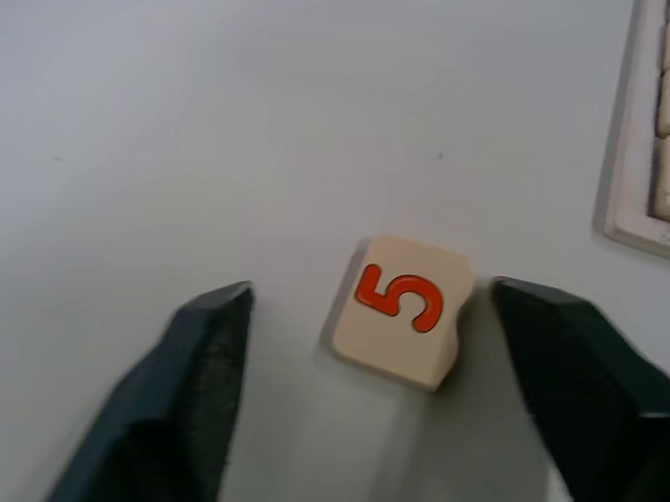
The tile at column 400, row 309 lies at roughly 0.098 m from the camera.
The point at column 496, row 325 lies at roughly 0.098 m from the camera.
The point at column 645, row 49 lies at roughly 0.153 m from the camera.
The point at column 448, row 348 lies at roughly 0.092 m from the camera.
The point at column 214, row 319 lies at roughly 0.076 m from the camera.
The point at column 471, row 468 lies at roughly 0.081 m from the camera.
The camera depth at the point at column 518, row 300 is 0.088 m.
